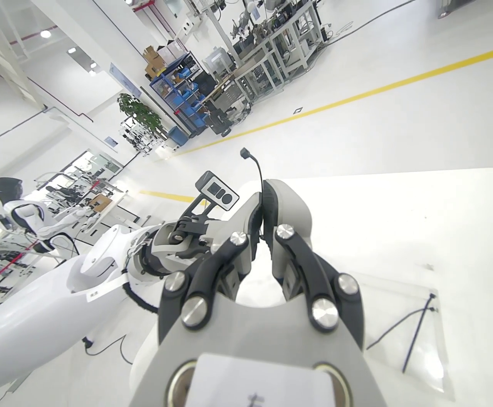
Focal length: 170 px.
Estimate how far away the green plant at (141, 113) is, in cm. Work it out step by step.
Actual size: about 53.8 cm
Endpoints: (136, 121), (147, 106)
Size in the image = sqrt((147 - 136)^2 + (121 - 106)^2) = 19 px
Depth = focal length * actual size / size in the image = 170 * 53.8 / 19 = 481.4 cm
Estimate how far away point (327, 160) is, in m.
1.529
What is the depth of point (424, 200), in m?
0.295
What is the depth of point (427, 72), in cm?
152.6
